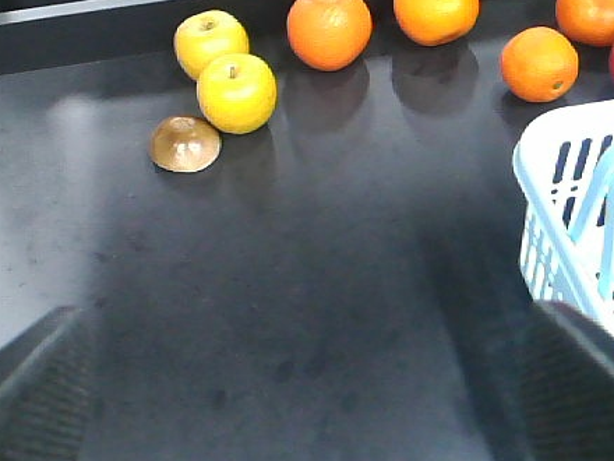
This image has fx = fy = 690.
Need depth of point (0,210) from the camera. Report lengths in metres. Around 0.671 metres.
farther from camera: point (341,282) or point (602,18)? Point (602,18), it's more distant.
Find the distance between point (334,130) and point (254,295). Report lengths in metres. Just about 0.208 metres.
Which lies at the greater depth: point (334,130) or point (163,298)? point (334,130)
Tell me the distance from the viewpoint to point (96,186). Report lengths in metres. It's about 0.682 metres away.
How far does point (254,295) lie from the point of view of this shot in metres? 0.593 metres, roughly.
